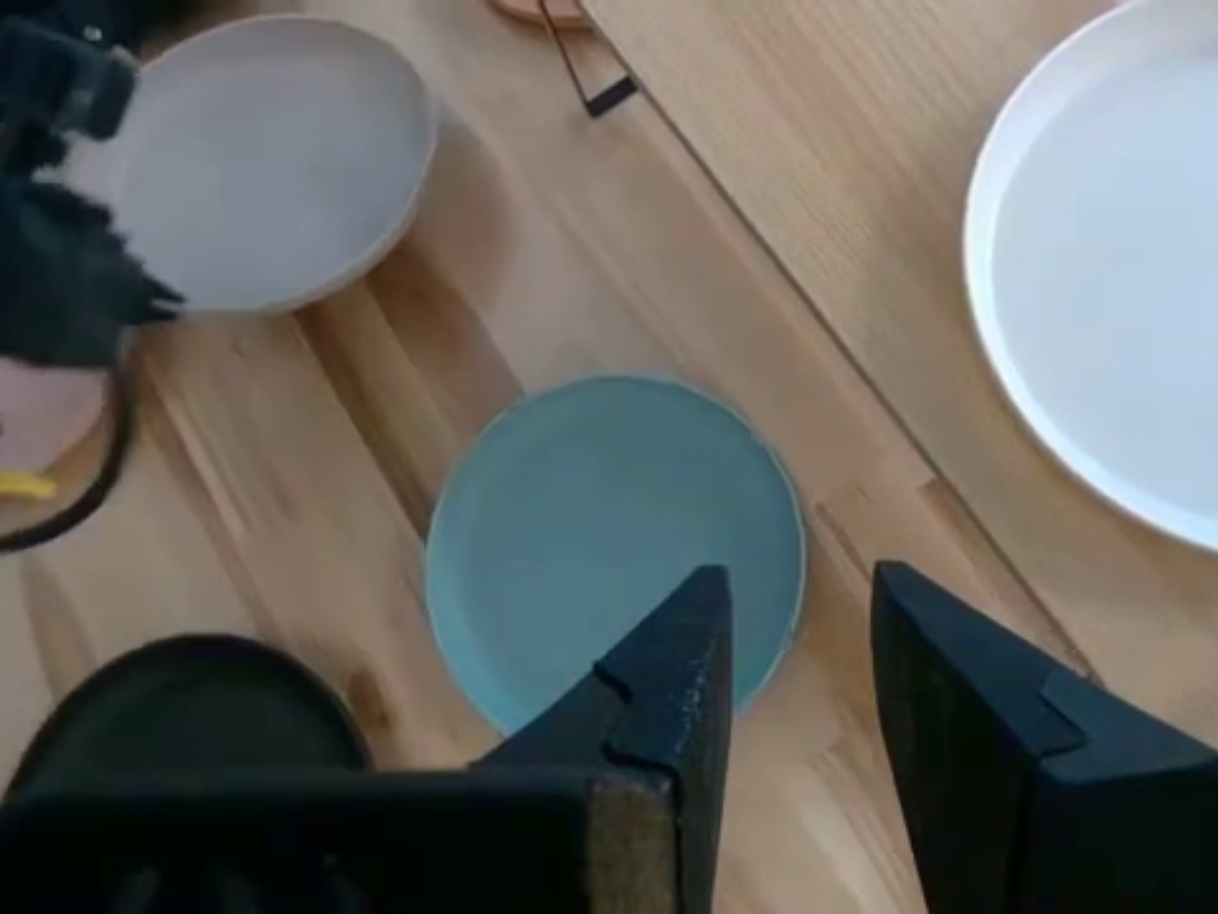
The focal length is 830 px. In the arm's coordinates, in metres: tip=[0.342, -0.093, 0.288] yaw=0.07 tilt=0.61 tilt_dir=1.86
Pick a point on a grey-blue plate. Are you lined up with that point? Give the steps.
Grey-blue plate: pixel (617, 486)
Where the gripper would land if it went straight down: (842, 643)
Error right in the image ≈ -0.111 m
Error up in the image ≈ 0.079 m
Image right, in the arm's axes = (cos(yaw), sin(yaw)) = (cos(0.07), sin(0.07)) = (0.998, 0.070)
Image up, in the arm's axes = (-sin(yaw), cos(yaw)) = (-0.070, 0.998)
Move = error right × image right + error up × image up = -0.111 × (0.998, 0.070) + 0.079 × (-0.070, 0.998) = (-0.116, 0.071) m
Target = tip + move = (0.342, -0.093) + (-0.116, 0.071) = (0.226, -0.022) m
Distance to move = √((-0.116)² + 0.071²) = 0.136 m
Lined up (within 0.02 m)? 0.136 ≥ 0.02, so no
